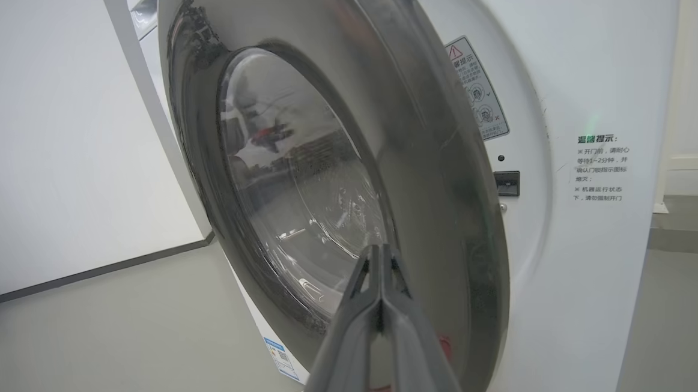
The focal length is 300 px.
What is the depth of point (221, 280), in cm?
134.3
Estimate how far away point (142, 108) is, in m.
1.48
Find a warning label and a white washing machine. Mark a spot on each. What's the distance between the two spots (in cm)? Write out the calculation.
Warning label: at (476, 89), depth ≈ 23.9 cm
White washing machine: at (587, 260), depth ≈ 23.2 cm
Gap in the image plane ≈ 16.5 cm
Depth gap = 23.9 - 23.2 = 0.7 cm
Total distance = √(gap in the image plane² + depth gap²) = √(16.5² + 0.7²) = 16.5 cm
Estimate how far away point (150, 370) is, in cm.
86.3
